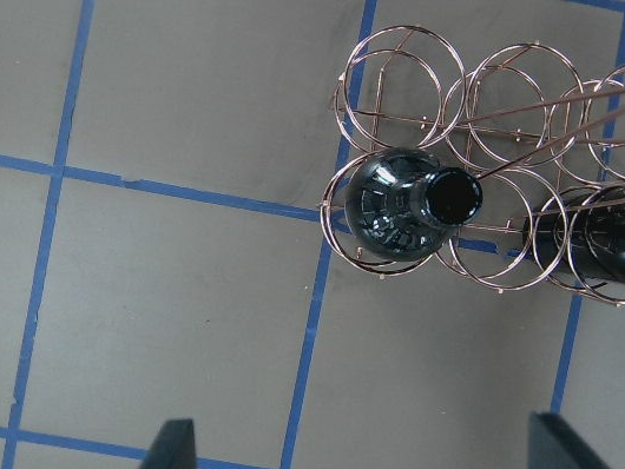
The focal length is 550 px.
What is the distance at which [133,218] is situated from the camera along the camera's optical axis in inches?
19.07

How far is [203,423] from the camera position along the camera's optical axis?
49.6 centimetres

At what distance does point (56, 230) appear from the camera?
0.483 m

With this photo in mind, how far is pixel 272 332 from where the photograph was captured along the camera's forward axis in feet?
1.618

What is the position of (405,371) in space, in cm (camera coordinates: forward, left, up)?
(49.8, -8.4, -12.5)

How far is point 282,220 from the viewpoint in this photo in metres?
0.488

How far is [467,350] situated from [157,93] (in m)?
0.362

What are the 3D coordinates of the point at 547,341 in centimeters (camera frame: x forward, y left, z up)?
(50.0, -21.7, -9.8)

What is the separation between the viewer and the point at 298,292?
492mm

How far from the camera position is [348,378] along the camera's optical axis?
0.497m

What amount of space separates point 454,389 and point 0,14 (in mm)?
522

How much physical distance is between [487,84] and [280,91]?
18.7cm

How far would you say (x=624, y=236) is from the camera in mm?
339

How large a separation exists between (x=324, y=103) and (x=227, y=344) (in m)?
0.234

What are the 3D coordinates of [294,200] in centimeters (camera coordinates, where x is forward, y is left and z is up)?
(48.8, 1.6, 3.0)

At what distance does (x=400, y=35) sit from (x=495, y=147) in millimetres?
133

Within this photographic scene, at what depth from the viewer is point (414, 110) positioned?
0.486 metres

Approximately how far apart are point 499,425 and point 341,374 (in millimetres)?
155
